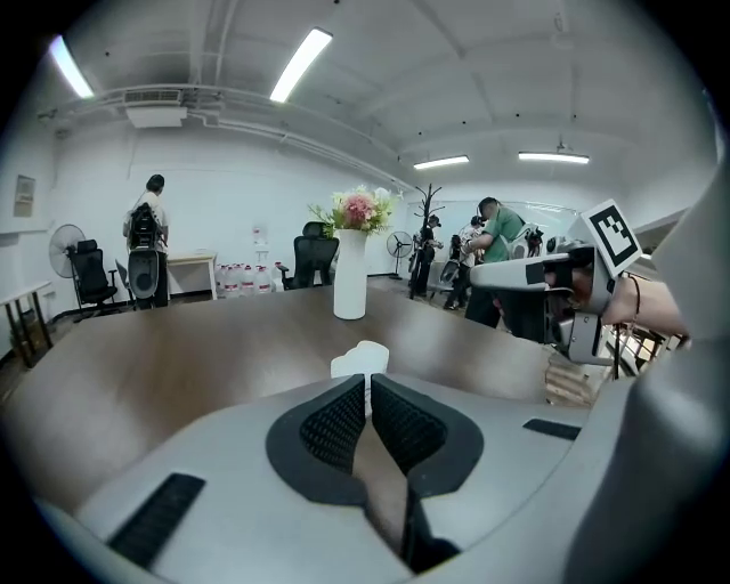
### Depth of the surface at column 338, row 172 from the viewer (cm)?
331.3 cm.

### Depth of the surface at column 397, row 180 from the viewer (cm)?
392.6 cm.

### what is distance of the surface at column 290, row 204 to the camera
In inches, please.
112.5 in.

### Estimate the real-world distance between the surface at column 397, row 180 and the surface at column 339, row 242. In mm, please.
3289 mm.

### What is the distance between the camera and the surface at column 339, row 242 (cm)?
182.7 cm.

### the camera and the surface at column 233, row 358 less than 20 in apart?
Yes.

